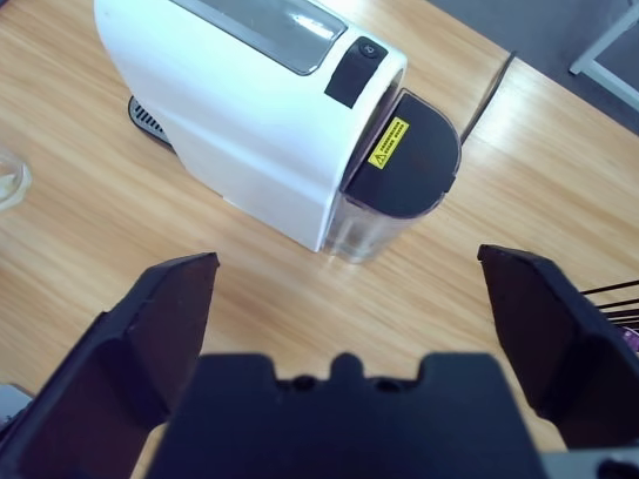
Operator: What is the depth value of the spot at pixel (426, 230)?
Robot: 43.3 centimeters
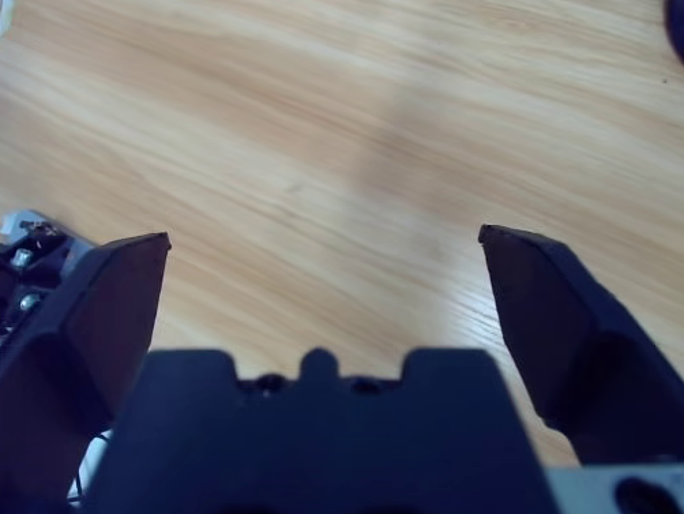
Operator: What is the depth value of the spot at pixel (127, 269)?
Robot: 9.1 centimeters
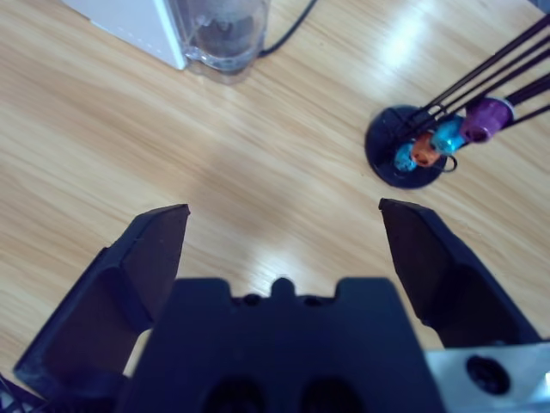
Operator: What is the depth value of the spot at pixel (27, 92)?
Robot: 27.3 centimeters
